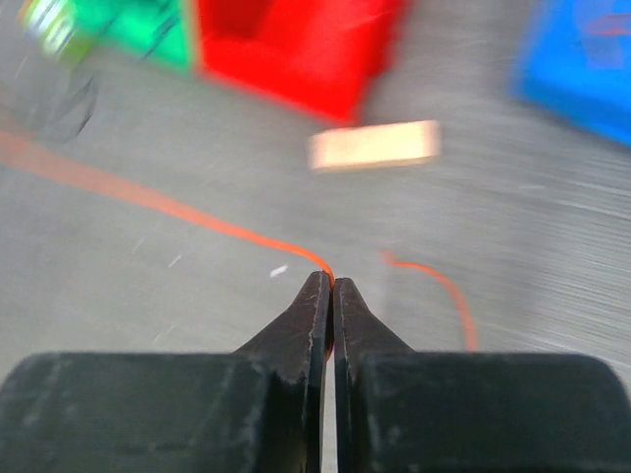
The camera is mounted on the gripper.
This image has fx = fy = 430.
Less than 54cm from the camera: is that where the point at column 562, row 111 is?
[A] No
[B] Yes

B

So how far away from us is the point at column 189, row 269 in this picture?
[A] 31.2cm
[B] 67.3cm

A

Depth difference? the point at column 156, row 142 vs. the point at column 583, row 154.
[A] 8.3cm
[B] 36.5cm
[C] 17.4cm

A

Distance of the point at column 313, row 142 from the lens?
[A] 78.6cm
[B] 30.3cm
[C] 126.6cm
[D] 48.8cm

B

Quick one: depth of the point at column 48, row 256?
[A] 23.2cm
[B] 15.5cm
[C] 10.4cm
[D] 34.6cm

D

